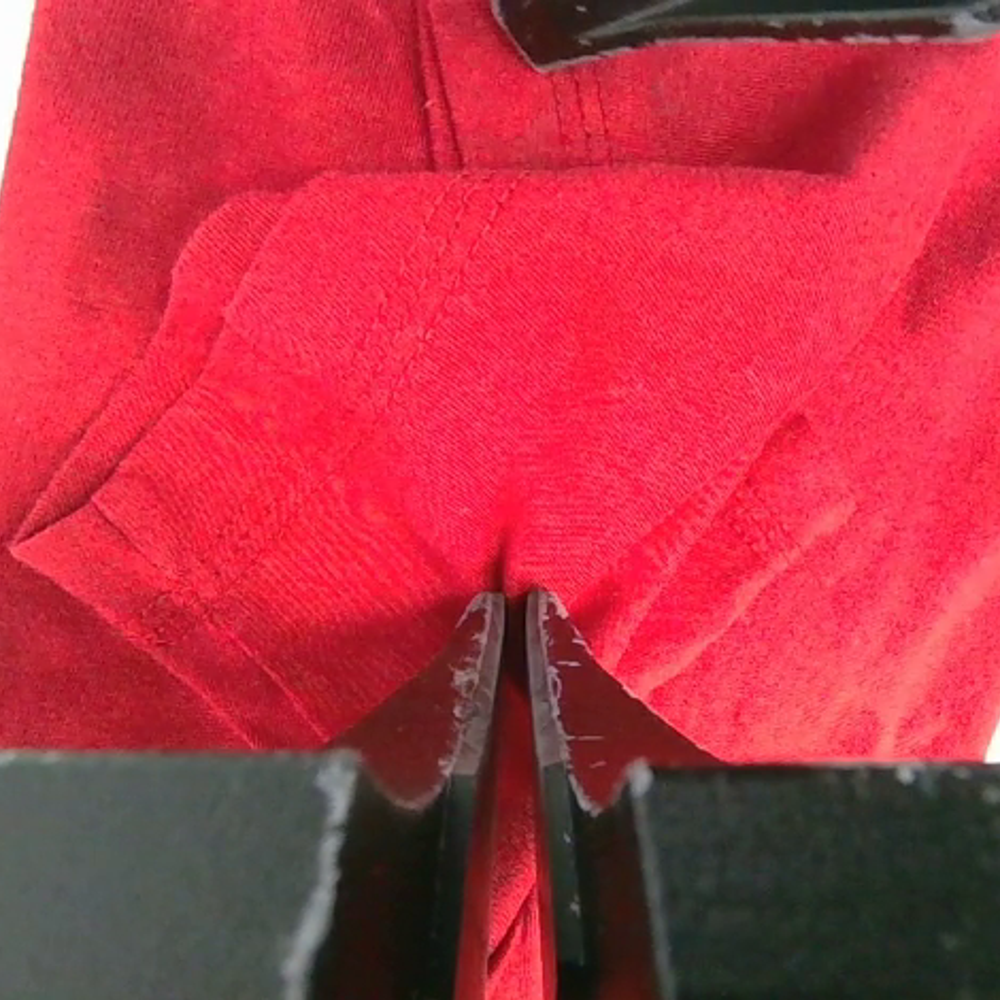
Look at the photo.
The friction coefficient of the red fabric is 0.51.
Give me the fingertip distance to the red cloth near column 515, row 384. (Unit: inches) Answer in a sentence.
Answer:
It's 1.6 inches.
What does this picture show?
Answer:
A dark two-jawed gripper is positioned over a folded piece of red fabric with visible stitching.
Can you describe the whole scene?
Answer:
Red fabric with folds and stitched seams fills most of the view, with bits of a bright white background at the edges. The dark, scuffed jaws of a gripper reach in from the bottom, with their tips close together at the fabric. Part of another dark, glossy object is visible at the top.
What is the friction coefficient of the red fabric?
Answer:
It is 0.51.
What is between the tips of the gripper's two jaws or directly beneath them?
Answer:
Red fabric is at and beneath the tips of the gripper's jaws.
